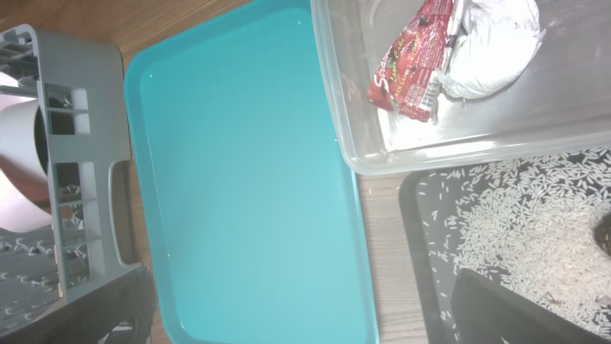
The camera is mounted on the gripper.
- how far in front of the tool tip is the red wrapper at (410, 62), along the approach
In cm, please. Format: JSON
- {"estimate_cm": 20.9}
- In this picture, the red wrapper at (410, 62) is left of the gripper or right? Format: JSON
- {"estimate": "right"}
